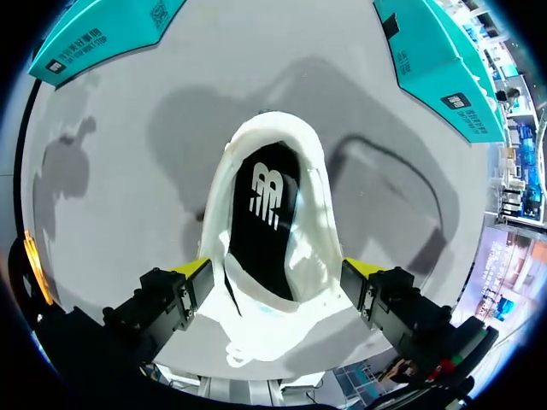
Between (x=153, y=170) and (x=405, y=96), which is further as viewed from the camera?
(x=405, y=96)

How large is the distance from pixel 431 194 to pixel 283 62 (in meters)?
0.33

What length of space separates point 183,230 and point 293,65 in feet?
0.81

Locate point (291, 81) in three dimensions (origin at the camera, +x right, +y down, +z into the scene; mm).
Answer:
(17, -144, 193)

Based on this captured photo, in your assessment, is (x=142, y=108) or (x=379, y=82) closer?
(x=142, y=108)

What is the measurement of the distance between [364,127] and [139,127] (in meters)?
0.30

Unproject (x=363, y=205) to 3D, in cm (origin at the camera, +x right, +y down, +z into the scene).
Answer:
(11.5, 1.1, 22.4)

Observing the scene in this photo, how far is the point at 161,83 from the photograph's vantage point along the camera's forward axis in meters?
0.17

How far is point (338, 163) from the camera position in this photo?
8.36 inches

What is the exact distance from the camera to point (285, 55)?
0.19m

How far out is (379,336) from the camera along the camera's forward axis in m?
0.27

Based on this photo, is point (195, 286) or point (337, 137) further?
point (337, 137)

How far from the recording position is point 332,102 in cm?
20.3

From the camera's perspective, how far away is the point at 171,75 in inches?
6.59

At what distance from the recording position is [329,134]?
0.21 m

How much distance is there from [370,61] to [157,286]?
0.36 meters

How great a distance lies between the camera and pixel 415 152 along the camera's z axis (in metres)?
0.23
